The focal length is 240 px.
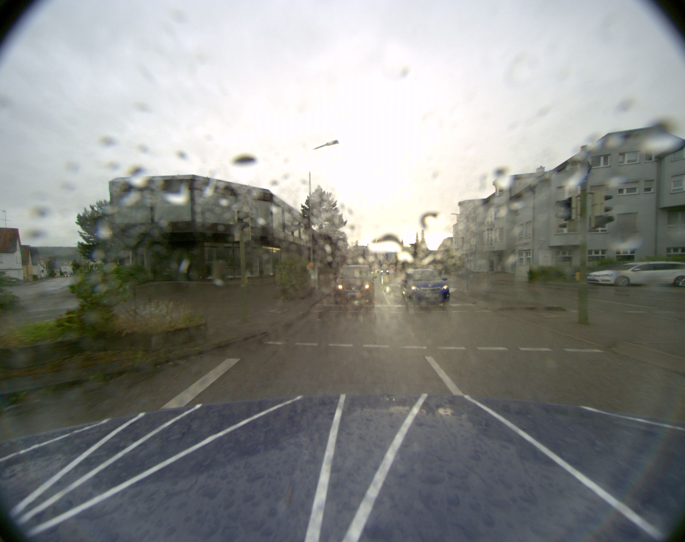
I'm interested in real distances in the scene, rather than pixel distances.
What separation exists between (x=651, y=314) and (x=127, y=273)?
2572cm

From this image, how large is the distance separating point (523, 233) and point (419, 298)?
85.5 feet

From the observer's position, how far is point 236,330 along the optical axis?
641 centimetres

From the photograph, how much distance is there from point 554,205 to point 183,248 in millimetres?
32628

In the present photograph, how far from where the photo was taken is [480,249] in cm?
3507

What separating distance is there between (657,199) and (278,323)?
3386cm

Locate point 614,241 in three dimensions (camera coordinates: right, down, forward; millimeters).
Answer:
(25169, -2962, 22388)

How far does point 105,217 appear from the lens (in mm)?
22190

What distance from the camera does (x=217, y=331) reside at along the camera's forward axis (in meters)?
6.20

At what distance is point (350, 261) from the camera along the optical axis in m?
58.6

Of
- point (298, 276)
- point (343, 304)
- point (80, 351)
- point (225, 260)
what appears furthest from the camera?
point (225, 260)

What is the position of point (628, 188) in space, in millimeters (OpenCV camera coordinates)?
(25990, -7792, 21994)

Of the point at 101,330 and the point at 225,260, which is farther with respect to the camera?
the point at 225,260

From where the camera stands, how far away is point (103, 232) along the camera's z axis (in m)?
22.2

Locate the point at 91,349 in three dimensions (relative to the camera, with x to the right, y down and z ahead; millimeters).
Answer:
(-4377, 1313, 4168)

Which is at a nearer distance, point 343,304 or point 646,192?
point 343,304

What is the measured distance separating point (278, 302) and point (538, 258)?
26339 mm

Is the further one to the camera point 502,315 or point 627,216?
point 627,216

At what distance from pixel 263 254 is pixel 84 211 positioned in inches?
697

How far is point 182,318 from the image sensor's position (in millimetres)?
4750

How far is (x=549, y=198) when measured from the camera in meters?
23.7

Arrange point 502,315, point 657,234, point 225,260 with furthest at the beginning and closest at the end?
point 225,260, point 657,234, point 502,315

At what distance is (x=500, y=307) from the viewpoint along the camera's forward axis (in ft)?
27.6
